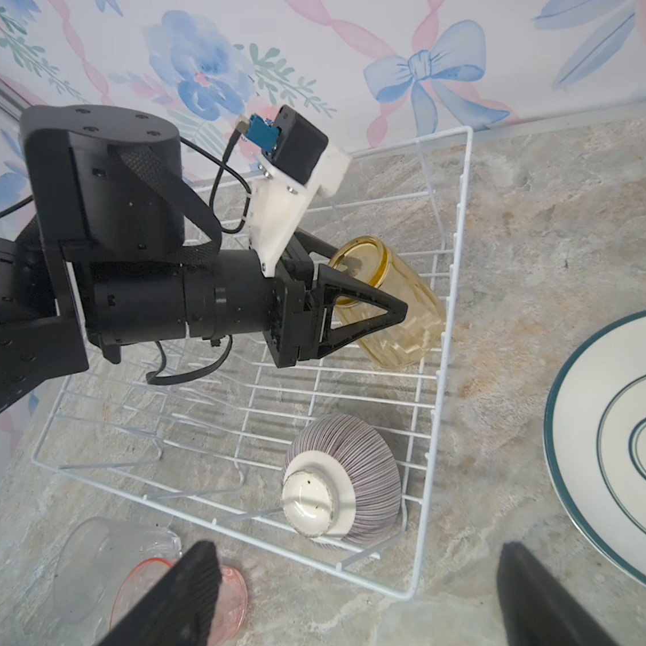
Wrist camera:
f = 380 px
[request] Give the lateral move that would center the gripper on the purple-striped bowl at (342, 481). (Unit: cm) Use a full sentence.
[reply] To be in line with the purple-striped bowl at (342, 481), the fingertips should slide 0.9 centimetres left.
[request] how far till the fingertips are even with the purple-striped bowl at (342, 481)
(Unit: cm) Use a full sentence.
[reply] Along where the gripper points, the separation between its tips and the purple-striped bowl at (342, 481) is 16.2 centimetres.
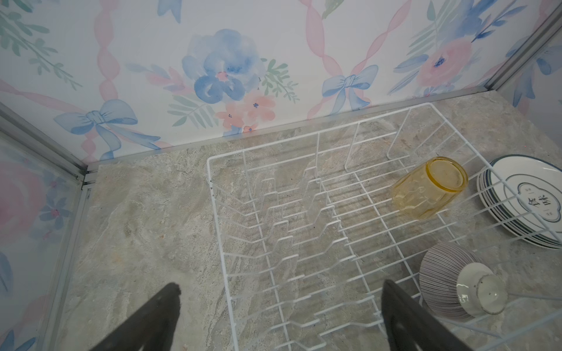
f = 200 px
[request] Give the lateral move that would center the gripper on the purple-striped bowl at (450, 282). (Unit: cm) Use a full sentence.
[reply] To be in line with the purple-striped bowl at (450, 282), the fingertips should slide 25.5 centimetres right.
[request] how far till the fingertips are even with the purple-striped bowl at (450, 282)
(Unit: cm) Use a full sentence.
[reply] Along where the gripper points, the separation between its tips and the purple-striped bowl at (450, 282) is 12.7 centimetres.
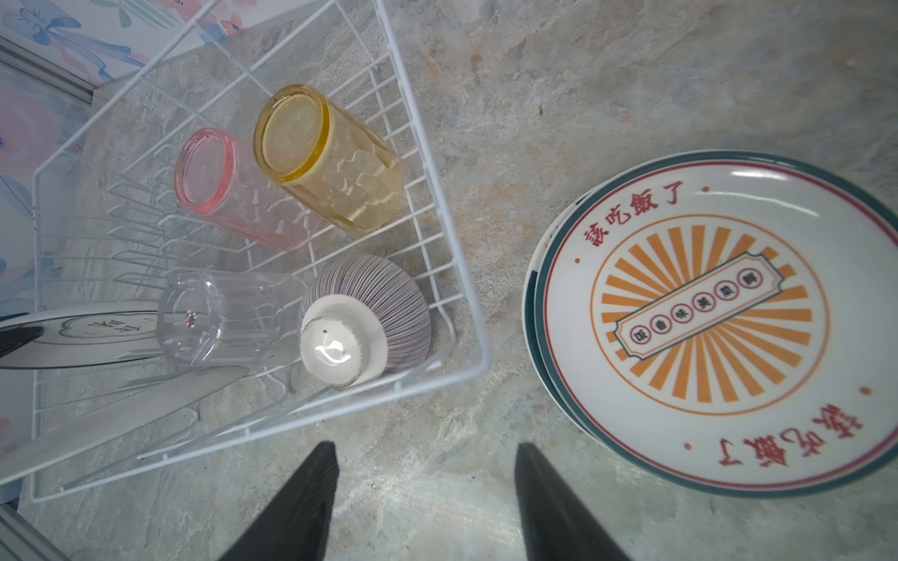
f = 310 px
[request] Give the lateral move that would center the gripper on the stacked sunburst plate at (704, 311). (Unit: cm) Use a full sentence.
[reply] To be in line with the stacked sunburst plate at (704, 311), the fingertips should slide 16.4 centimetres right.
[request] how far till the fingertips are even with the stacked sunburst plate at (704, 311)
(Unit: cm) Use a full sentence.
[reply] Along where the gripper points, the separation between its tips and the stacked sunburst plate at (704, 311) is 9.1 centimetres.
